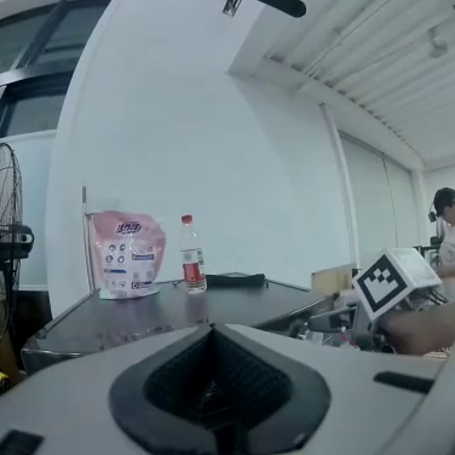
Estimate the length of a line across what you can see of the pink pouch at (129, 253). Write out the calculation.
Physical span ≈ 22.0 cm
Opposite edges: (92, 256), (165, 251)
Span in pixels = √((165 - 92)² + (256 - 251)²) = 73 px
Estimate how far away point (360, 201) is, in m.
1.74
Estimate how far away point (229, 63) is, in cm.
117.2
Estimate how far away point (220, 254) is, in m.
1.06
